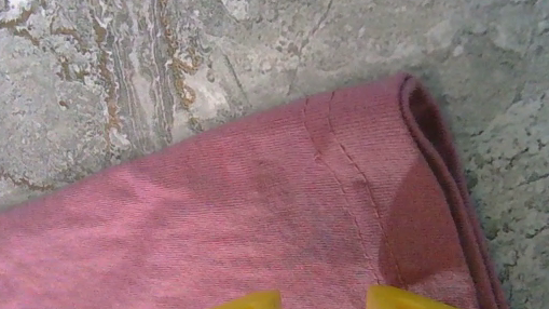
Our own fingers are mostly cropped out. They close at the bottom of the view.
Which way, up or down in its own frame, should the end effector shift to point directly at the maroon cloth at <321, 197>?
up
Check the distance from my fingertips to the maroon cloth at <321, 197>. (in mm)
25
